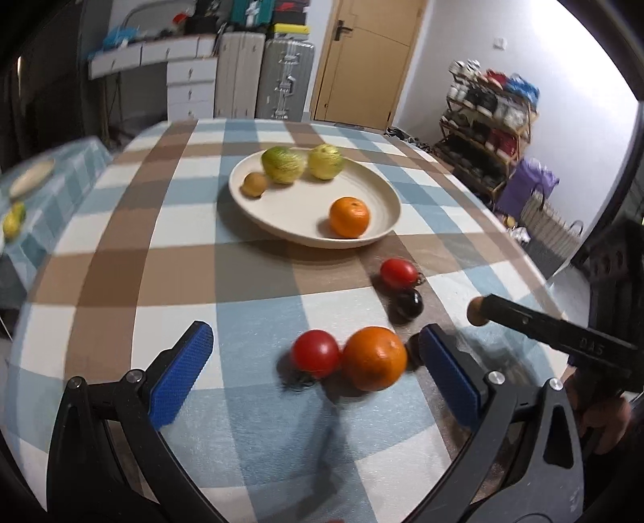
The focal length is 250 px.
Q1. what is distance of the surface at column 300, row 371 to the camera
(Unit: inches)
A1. 5.3

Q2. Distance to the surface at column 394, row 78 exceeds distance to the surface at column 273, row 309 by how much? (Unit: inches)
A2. 72.7

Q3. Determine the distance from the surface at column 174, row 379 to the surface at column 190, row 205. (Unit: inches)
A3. 8.6

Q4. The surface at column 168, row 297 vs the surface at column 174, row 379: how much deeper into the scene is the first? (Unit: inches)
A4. 3.7

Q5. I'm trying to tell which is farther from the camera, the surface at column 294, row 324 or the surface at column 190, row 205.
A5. surface at column 190, row 205

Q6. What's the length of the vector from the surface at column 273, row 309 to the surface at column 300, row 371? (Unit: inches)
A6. 2.3

